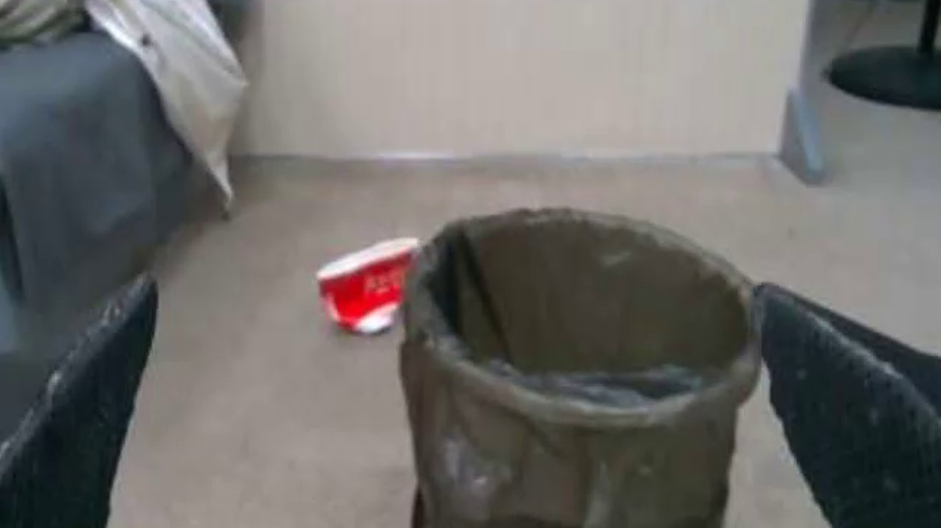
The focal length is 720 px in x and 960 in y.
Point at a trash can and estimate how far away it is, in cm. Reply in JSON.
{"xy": [580, 353], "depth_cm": 63.9}
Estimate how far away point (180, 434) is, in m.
0.854
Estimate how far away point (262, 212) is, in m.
1.371
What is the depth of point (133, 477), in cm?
80.2
